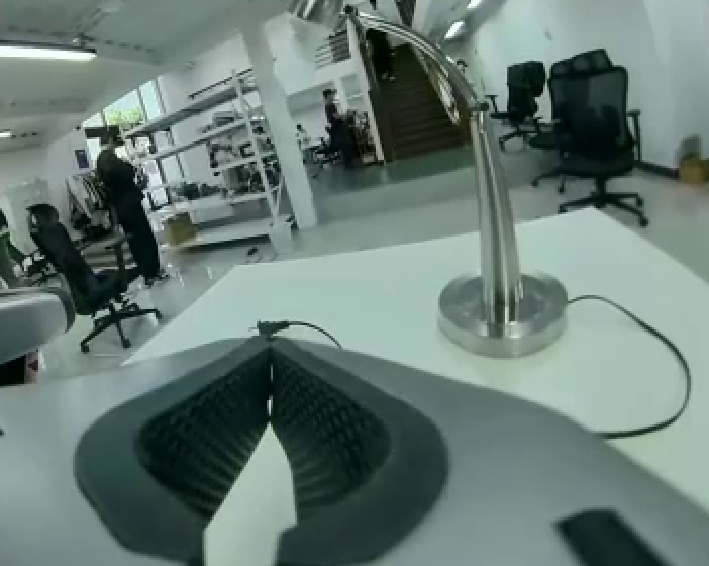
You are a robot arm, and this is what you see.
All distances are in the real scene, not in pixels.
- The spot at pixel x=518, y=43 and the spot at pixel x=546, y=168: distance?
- Roughly 2.07 metres.
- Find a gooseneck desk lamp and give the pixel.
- x=493, y=186
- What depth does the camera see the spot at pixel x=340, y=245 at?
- Roughly 2.88 metres.
